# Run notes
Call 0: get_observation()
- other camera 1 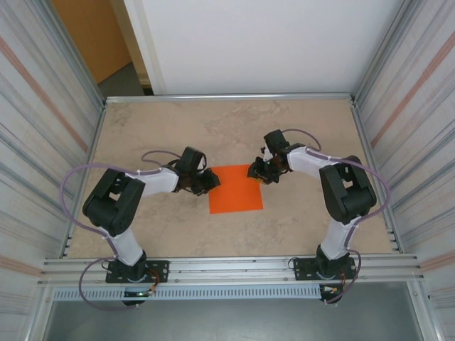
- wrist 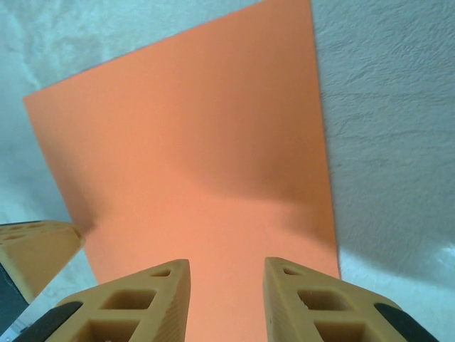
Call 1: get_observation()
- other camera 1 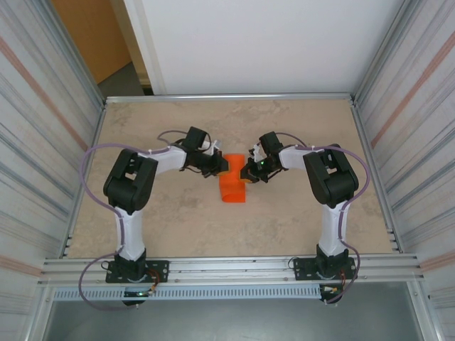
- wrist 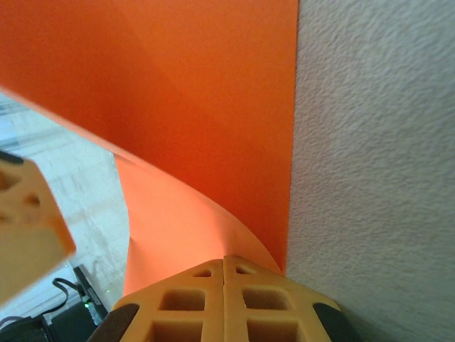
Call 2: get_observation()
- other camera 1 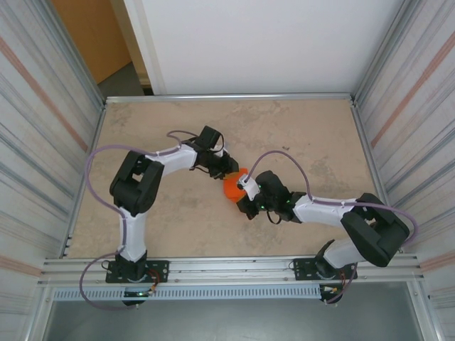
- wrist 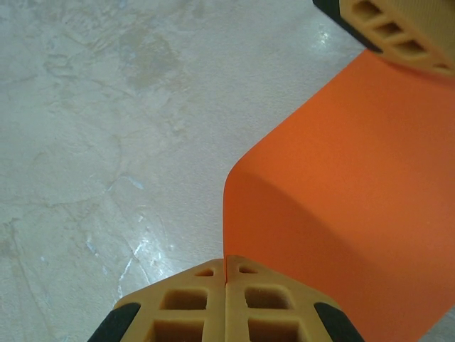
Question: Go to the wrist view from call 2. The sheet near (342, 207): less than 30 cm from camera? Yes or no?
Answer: yes

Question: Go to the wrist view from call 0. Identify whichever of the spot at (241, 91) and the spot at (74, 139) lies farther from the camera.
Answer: spot at (74, 139)

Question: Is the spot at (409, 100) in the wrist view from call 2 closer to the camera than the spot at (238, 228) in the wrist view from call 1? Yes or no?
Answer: no

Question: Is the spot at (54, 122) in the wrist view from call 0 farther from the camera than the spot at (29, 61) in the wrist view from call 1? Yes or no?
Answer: yes

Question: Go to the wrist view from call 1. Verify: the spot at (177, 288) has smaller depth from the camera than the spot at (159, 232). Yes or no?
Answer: yes

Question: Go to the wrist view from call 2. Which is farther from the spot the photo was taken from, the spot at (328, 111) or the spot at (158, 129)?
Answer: spot at (158, 129)

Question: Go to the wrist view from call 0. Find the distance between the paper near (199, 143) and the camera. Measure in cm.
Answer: 11.5

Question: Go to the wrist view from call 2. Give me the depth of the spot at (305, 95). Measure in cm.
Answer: 16.0

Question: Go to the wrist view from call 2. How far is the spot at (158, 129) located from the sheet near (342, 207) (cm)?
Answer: 12.0

